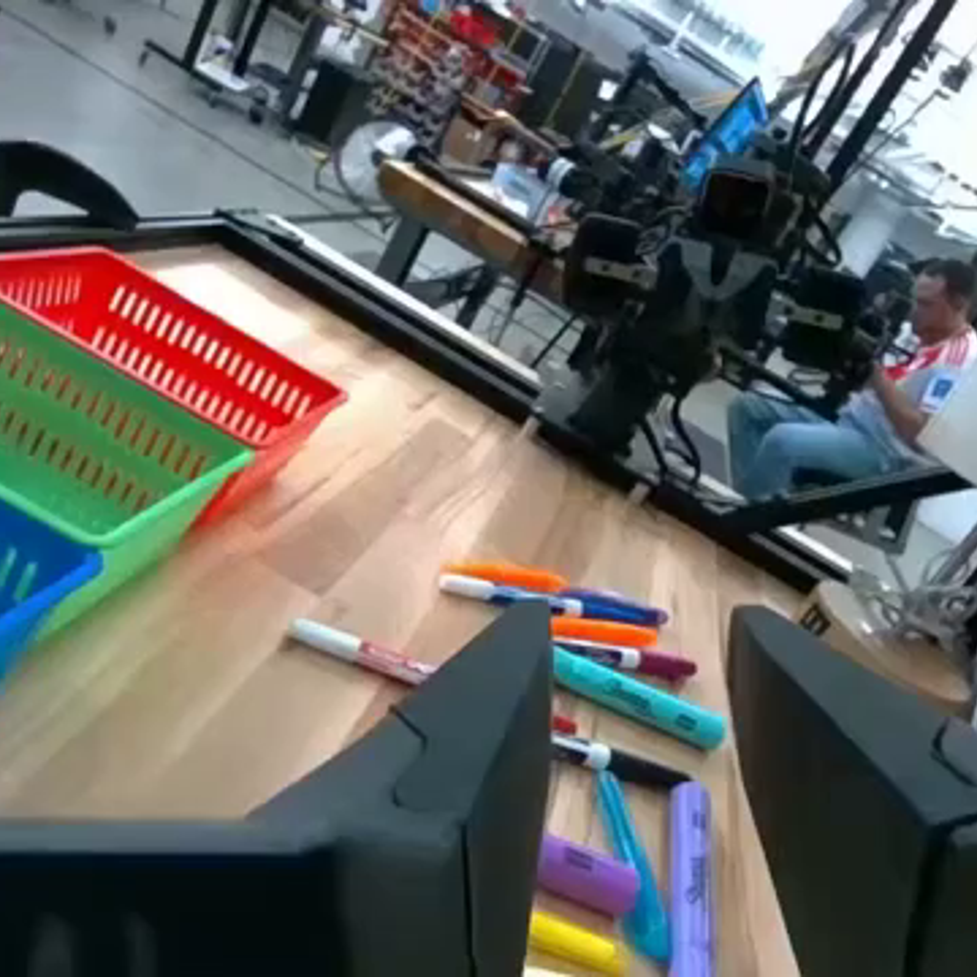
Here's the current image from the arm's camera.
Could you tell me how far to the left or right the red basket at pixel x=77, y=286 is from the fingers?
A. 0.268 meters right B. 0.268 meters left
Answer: B
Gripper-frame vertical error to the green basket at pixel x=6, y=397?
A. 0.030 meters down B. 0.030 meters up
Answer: A
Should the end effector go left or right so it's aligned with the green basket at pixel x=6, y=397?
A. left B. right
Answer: A
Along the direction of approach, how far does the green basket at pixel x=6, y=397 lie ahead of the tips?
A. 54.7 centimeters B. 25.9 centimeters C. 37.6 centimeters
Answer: B
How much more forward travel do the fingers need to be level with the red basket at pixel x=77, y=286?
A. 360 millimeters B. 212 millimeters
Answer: A
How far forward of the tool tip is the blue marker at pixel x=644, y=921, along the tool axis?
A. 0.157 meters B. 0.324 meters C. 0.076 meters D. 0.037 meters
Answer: A
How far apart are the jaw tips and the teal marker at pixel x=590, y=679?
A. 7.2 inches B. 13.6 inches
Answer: B
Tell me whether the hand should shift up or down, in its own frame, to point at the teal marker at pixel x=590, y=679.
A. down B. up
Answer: A
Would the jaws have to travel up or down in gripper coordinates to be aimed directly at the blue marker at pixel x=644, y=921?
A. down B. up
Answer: A
